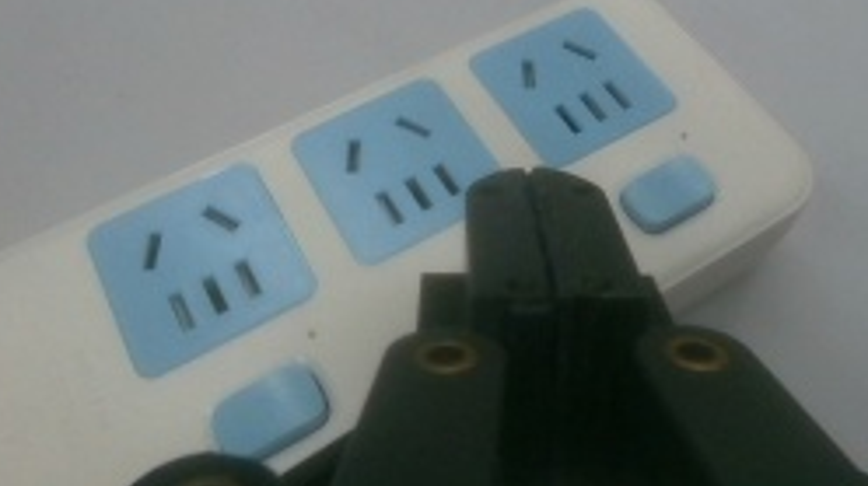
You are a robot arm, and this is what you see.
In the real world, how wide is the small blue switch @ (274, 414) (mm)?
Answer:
approximately 11 millimeters
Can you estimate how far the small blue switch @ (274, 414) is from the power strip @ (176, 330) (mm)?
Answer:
approximately 24 millimeters
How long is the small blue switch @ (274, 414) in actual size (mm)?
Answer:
approximately 18 millimeters
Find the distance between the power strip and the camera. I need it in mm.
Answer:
approximately 133 millimeters
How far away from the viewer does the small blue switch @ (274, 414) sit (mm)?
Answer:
approximately 124 millimeters
